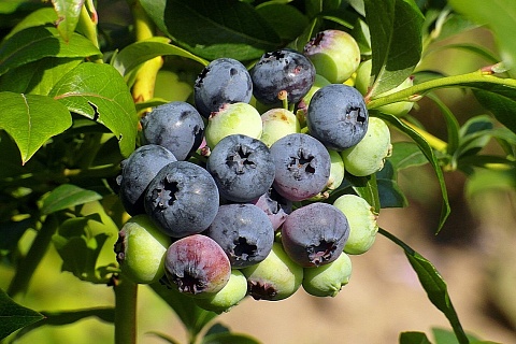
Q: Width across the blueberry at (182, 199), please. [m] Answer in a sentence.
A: The real-world width of the blueberry at (182, 199) is close to 0.016 m.
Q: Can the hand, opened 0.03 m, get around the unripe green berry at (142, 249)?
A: yep
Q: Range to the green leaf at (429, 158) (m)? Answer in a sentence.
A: The green leaf at (429, 158) has a depth from the camera of 0.252 m.
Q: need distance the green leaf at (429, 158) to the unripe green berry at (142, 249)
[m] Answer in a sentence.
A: Between the green leaf at (429, 158) and the unripe green berry at (142, 249), the distance is 0.069 m.
